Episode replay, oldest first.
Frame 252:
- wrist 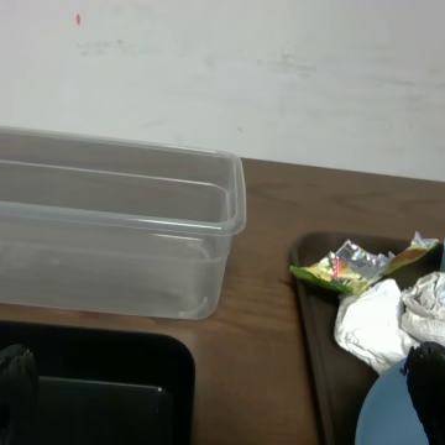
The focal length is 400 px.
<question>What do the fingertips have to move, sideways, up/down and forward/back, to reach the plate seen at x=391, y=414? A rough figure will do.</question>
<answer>Right: 104 mm; down: 137 mm; forward: 94 mm.</answer>
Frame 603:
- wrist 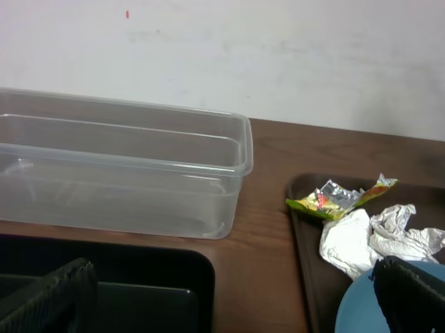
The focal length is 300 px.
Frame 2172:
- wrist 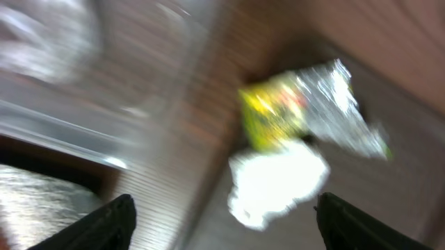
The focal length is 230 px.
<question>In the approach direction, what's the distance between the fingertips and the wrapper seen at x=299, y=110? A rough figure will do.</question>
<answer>122 mm.</answer>
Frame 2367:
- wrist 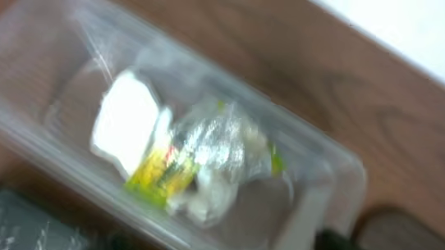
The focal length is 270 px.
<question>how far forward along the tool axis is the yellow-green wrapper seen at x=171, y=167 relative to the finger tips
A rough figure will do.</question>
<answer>161 mm.</answer>
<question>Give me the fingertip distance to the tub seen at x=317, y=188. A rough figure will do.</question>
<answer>205 mm.</answer>
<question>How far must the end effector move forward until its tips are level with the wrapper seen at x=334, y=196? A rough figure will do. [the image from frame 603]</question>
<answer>259 mm.</answer>
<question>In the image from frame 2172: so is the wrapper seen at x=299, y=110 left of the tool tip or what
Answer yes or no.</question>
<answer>No.</answer>
